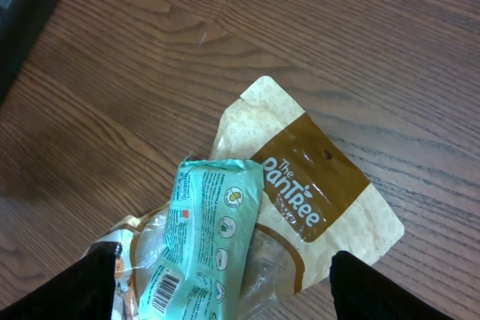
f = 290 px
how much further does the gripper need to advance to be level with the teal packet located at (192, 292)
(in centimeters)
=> 5.9 centimeters
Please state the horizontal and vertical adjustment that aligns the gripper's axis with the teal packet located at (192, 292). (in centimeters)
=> left 2.4 centimeters, then down 8.2 centimeters
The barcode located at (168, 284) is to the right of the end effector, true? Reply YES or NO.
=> NO
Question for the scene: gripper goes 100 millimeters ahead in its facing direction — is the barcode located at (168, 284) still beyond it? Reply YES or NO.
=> NO
